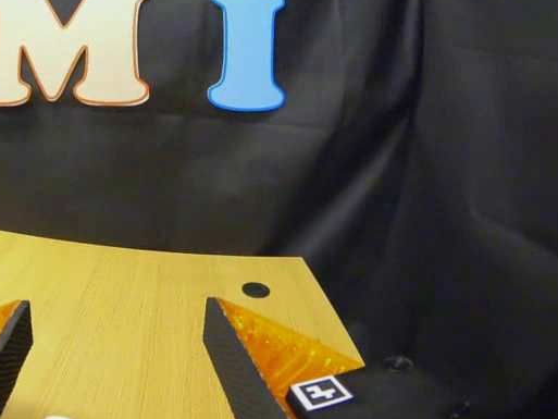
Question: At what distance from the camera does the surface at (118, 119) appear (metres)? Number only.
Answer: 0.66

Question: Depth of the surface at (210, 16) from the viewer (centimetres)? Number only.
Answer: 65

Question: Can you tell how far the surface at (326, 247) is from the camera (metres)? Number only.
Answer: 0.96

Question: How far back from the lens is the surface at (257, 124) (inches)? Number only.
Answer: 30

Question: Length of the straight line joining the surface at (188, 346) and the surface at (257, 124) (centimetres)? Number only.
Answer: 53

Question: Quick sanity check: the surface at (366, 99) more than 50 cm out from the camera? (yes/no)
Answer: Yes.

